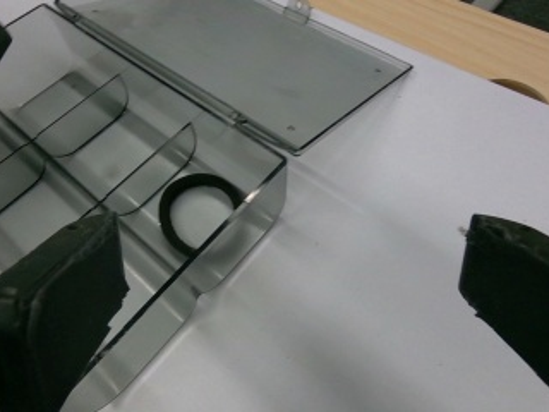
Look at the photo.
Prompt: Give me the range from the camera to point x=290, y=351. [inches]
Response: roughly 6in

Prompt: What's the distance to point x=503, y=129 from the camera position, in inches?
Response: roughly 8in

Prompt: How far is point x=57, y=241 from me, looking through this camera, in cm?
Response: roughly 7cm

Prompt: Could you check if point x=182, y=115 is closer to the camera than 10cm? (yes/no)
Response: no

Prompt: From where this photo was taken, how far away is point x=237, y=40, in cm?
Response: roughly 25cm

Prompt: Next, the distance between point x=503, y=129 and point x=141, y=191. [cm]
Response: roughly 20cm

